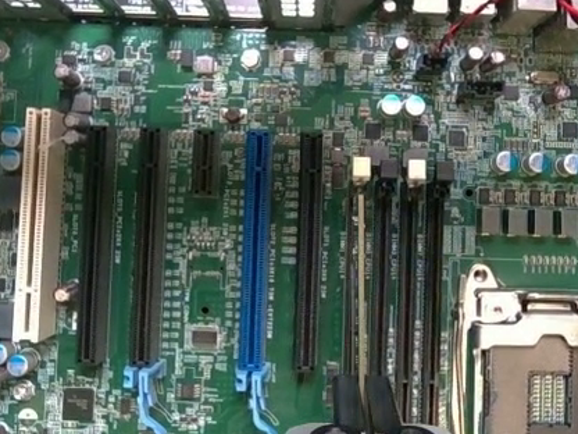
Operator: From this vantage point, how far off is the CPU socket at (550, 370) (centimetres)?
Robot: Around 21.1 centimetres.
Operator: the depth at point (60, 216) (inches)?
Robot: That's 8.5 inches.
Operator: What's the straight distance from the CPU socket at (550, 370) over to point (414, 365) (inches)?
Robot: Around 2.1 inches.
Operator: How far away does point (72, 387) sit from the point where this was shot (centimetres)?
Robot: Maybe 21.9 centimetres.
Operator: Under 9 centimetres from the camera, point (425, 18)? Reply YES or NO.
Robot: NO
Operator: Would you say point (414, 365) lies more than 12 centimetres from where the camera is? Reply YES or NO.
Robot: YES
